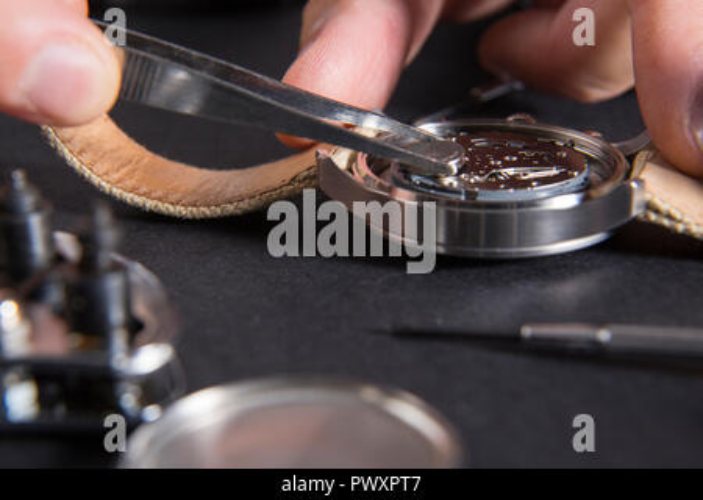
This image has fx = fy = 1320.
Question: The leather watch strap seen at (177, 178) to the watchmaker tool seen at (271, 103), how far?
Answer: approx. 36 mm

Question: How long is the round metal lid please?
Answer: approx. 34 mm

